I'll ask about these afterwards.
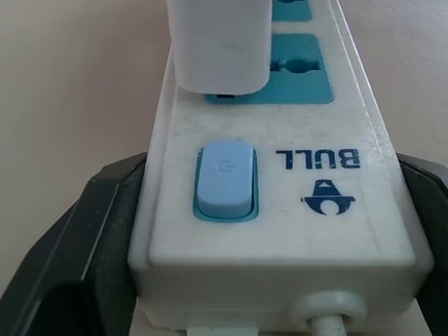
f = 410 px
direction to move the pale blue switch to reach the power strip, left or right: right
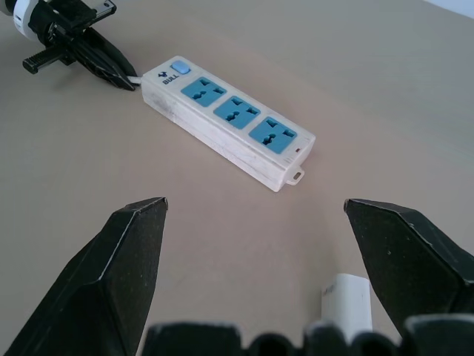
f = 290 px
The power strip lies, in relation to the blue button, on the right side of it in the image.
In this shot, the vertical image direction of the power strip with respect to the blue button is down.
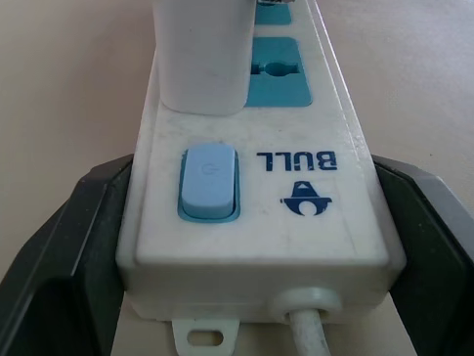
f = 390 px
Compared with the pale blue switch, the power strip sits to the right in the photo.
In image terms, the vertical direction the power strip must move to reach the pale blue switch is up.
